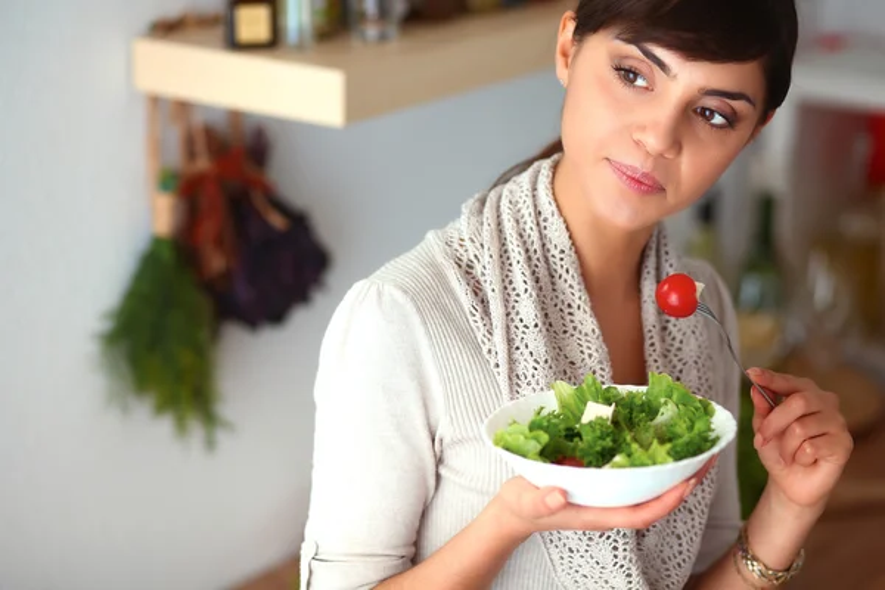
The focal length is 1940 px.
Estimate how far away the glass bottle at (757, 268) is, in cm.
257.9
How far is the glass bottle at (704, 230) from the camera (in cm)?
262.6
